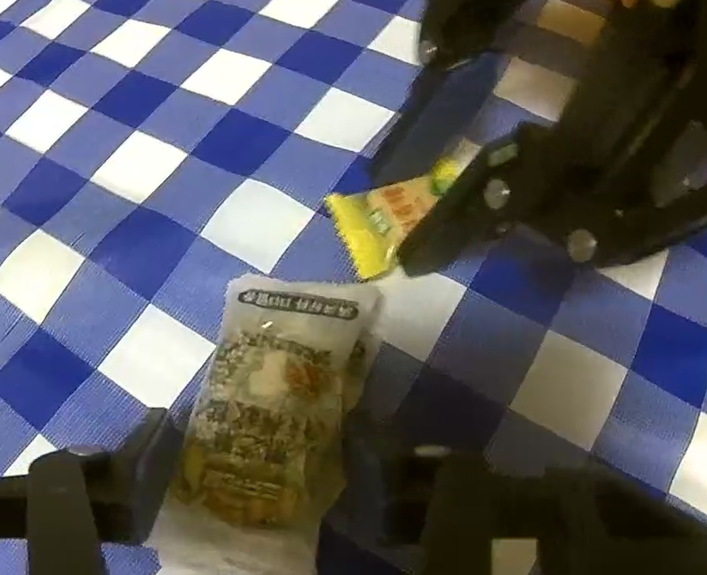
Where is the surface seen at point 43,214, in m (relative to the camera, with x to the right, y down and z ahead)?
(-0.112, -0.027, 0.213)

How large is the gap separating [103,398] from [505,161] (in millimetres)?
131

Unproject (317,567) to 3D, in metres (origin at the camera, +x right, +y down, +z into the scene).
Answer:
(-0.008, 0.073, 0.155)

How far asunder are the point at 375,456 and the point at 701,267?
14.8 cm

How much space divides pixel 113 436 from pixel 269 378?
53 millimetres

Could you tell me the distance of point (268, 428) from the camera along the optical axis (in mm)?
155

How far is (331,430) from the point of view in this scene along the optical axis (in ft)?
0.51

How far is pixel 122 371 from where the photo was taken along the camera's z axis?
18.4 centimetres

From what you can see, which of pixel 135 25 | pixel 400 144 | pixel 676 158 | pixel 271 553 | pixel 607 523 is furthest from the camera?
pixel 135 25

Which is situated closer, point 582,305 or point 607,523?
point 607,523

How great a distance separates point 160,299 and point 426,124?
9.8 centimetres

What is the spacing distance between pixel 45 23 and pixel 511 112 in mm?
223

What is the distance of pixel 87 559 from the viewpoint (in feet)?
0.22

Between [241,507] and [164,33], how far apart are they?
0.21m

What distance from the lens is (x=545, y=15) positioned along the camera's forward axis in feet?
0.86

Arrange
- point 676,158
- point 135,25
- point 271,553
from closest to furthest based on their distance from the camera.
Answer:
point 676,158, point 271,553, point 135,25

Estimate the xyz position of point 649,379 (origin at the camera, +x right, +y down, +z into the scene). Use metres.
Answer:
(0.091, 0.028, 0.179)

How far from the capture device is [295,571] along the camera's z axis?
0.14 metres

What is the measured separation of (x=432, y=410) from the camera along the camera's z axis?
178mm

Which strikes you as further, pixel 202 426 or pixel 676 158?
pixel 202 426

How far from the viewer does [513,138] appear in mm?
145

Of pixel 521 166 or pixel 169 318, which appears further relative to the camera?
pixel 169 318

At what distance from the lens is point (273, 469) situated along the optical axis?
5.87 inches
